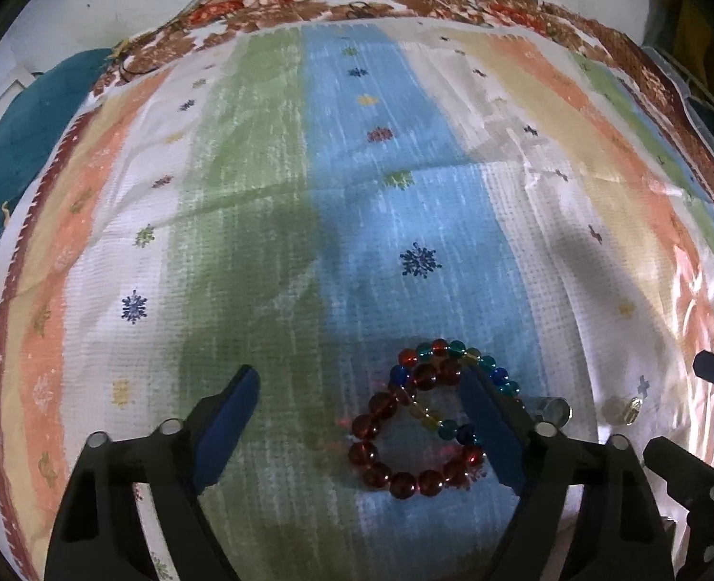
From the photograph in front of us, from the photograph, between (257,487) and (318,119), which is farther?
(318,119)

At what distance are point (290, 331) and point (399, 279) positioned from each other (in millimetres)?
65

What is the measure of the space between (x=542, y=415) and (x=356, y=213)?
6.33 inches

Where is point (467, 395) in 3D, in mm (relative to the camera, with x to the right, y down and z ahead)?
(43, 41, 103)

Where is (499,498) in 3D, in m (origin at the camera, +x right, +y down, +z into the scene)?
(0.074, 0.108, 0.111)

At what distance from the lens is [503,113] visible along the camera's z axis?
0.711 feet

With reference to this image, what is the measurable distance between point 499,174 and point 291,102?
0.635 ft

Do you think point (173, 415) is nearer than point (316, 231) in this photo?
Yes

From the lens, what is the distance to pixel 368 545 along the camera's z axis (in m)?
0.10

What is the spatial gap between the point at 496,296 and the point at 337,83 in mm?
246

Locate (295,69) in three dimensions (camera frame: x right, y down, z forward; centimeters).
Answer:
(-7.0, -24.8, 25.7)

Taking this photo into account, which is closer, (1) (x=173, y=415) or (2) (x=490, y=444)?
(2) (x=490, y=444)

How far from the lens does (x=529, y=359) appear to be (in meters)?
0.14

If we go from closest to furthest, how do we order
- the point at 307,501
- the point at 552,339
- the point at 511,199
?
the point at 307,501 < the point at 552,339 < the point at 511,199

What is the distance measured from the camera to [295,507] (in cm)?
11.1

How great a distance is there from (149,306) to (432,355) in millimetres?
174

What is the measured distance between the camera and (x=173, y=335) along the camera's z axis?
0.15 metres

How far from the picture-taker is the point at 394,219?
0.570 feet

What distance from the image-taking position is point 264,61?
0.27 meters

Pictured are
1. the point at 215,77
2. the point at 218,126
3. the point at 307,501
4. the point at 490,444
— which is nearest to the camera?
the point at 490,444

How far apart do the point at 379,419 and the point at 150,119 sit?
1.272 ft

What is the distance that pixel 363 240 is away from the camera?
0.558 ft

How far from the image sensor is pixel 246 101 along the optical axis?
23.4cm
